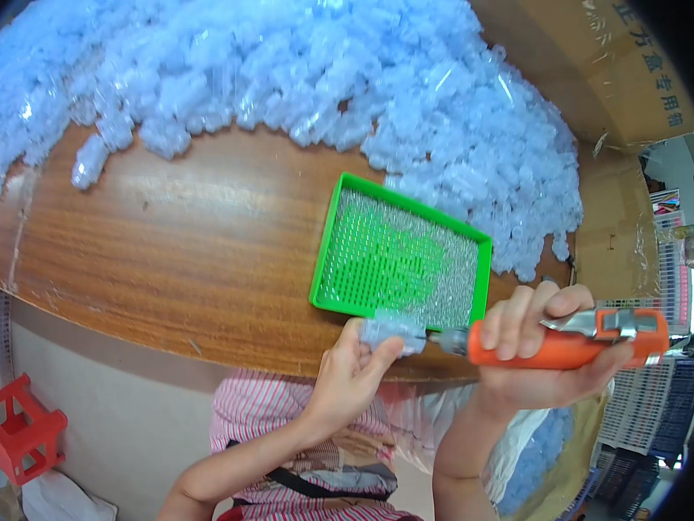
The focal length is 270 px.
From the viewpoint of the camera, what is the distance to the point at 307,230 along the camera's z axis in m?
0.303

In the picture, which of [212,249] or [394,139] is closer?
[212,249]

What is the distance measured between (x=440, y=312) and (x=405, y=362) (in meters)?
0.081

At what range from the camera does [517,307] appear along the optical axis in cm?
14.9

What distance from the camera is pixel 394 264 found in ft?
1.062

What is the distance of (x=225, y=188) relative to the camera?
274mm

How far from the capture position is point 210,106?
0.815ft

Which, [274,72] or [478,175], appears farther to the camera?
[478,175]

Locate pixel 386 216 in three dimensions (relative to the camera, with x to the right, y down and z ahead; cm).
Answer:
(5.0, -5.5, 32.7)

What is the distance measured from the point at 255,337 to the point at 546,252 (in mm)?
613

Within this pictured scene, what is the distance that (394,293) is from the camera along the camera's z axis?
31.9 centimetres

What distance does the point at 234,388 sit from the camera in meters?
0.343

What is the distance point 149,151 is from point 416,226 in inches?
14.03

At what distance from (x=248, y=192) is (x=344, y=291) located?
0.158 meters

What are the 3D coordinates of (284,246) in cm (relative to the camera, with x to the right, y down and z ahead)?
(-7.0, -1.6, 29.3)

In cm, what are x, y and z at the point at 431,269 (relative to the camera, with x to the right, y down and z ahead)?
(11.2, 1.1, 34.0)

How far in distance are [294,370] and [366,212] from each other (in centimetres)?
20.5

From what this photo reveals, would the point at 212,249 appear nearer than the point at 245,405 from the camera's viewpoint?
Yes

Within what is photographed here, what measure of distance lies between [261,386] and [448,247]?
329 mm

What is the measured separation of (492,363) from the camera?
0.499ft

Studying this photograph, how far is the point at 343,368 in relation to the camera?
0.772 feet
